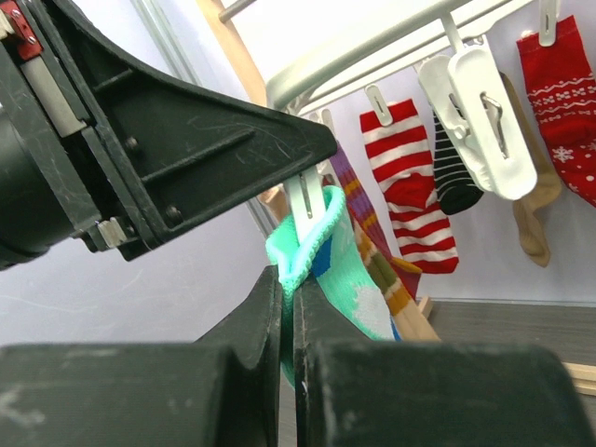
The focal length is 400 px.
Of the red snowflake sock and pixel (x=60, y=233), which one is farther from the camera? the red snowflake sock
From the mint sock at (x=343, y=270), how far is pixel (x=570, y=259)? around 575 millimetres
